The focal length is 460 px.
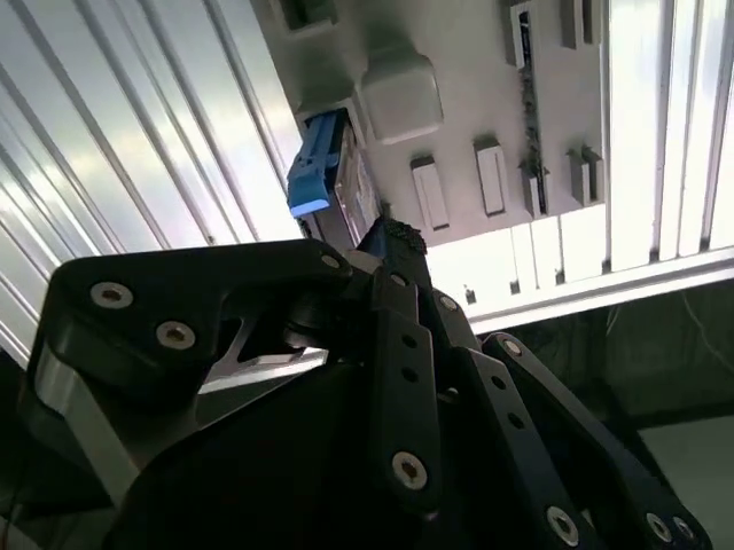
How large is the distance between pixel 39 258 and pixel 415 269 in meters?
0.40

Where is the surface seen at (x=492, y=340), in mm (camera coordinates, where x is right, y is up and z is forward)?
(33, -17, 117)

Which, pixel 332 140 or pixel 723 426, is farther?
pixel 723 426

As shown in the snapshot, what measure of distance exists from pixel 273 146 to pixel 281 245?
0.26 meters

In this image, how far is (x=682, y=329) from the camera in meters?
1.48

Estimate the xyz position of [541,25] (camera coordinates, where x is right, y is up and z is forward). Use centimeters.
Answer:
(11.3, 15.8, 28.7)

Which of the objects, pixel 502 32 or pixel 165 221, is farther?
pixel 165 221

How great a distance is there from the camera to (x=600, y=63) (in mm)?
304

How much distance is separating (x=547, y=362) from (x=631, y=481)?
1614 mm

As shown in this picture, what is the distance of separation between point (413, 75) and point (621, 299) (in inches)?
13.20

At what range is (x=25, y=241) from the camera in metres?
0.39

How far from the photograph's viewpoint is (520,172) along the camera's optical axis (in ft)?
1.11

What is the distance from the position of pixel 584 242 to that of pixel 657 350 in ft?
4.69

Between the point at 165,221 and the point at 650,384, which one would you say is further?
the point at 650,384

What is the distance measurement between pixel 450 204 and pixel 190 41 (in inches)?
8.48

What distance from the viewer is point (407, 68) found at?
17.6cm

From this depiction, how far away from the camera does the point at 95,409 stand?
0.07 metres

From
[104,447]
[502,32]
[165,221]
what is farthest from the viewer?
[165,221]

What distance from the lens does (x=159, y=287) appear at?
78 mm

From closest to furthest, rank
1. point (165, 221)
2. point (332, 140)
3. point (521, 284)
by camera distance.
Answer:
point (332, 140)
point (165, 221)
point (521, 284)

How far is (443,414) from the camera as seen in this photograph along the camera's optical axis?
0.09 meters

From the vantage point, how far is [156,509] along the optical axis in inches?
2.06

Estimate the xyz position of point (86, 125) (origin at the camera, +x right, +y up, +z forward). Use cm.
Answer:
(-20.6, 10.9, 33.3)
